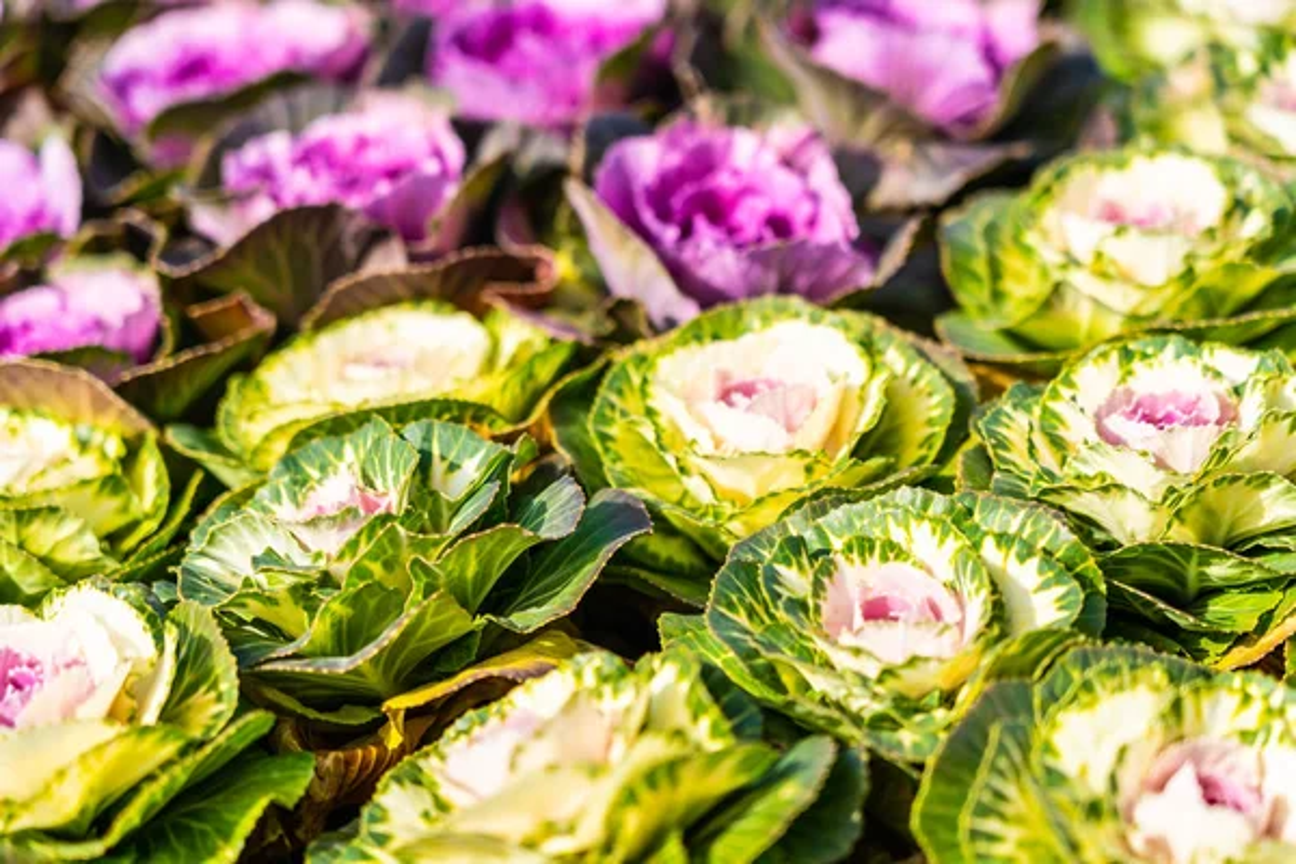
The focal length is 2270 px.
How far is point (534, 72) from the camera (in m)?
1.65
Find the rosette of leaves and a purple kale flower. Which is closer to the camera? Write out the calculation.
Rosette of leaves: at (396, 562), depth ≈ 112.3 cm
Purple kale flower: at (737, 212), depth ≈ 144.8 cm
Compare the depths: 112.3 < 144.8
Closer: rosette of leaves
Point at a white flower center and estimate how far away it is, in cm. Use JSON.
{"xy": [765, 392], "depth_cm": 120.6}
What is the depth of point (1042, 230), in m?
1.36
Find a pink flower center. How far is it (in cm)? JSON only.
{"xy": [1165, 424], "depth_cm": 116.7}
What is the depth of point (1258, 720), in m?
1.00
